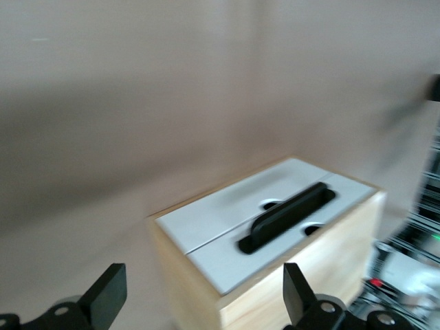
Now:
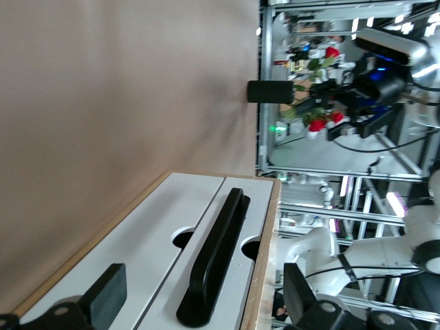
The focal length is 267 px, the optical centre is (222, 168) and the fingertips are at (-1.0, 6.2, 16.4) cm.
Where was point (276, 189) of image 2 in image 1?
[367, 195]
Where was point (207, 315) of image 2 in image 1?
[252, 251]
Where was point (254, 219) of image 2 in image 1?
[327, 211]
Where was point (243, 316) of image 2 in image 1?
[271, 262]
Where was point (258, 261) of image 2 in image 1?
[307, 239]
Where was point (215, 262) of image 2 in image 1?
[273, 225]
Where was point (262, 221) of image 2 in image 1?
[335, 215]
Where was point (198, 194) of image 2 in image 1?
[299, 180]
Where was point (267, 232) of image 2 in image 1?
[330, 223]
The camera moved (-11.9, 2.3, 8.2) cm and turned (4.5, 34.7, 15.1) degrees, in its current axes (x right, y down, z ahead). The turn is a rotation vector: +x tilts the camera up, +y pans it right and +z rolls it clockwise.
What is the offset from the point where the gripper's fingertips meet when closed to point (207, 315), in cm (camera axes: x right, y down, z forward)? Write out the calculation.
In image 1: (252, 251)
Lens distortion: small
Corrected for the turn = (252, 251) rotated by (-4.5, -34.7, -15.1) degrees = (107, 296)
Shift in x = 107 - 207 = -100 px
Pixels from centre = 107 - 222 = -115 px
Depth = (focal length * move right - pixels from centre * move ahead) / shift = (267 * (-11.9) - (-115) * 8.2) / (-100) = (-3177.3 - (-943)) / (-100) = -2234.3 / (-100) = 22.3 cm
Right of the camera: about -1.2 cm
Down from the camera: about 12.4 cm
From the fingertips = (right, down, depth) - fingertips = (-1.2, 12.4, 22.3) - (-1.0, 6.2, 16.4) = (-0.2, 6.2, 5.9) cm
Is that point where the fingertips would close? no
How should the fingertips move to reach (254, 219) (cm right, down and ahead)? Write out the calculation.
In image 1: (327, 211)
Lens distortion: small
Corrected for the turn = (327, 211) rotated by (-4.5, -34.7, -15.1) degrees = (171, 224)
Shift in x = 171 - 254 = -83 px
Pixels from centre = 171 - 222 = -51 px
Depth = (focal length * move right - pixels from centre * move ahead) / shift = (267 * (-11.9) - (-51) * 8.2) / (-83) = (-3177.3 - (-418.2)) / (-83) = -2759.1 / (-83) = 33.2 cm
Right of the camera = (x - centre x) * depth / focal length = (254 - 222) * 33.2 / 267 = 4.0 cm
Down from the camera = (y - centre y) * depth / focal length = (219 - 168) * 33.2 / 267 = 6.3 cm
From the fingertips = (right, down, depth) - fingertips = (4.0, 6.3, 33.2) - (-1.0, 6.2, 16.4) = (5.0, 0.1, 16.8) cm
Is that point where the fingertips would close? no
